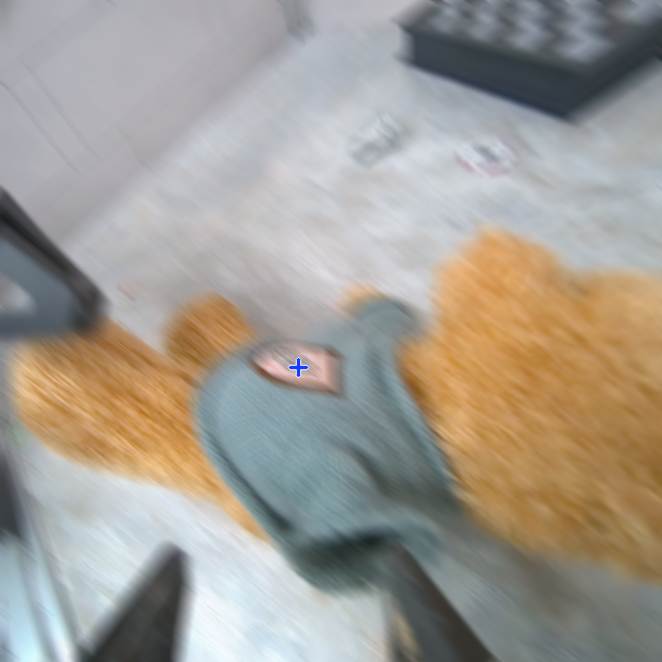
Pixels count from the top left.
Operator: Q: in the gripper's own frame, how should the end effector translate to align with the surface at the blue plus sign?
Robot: right: 0.010 m / up: 0.014 m
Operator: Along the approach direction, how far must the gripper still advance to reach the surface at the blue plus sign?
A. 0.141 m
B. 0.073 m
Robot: B. 0.073 m
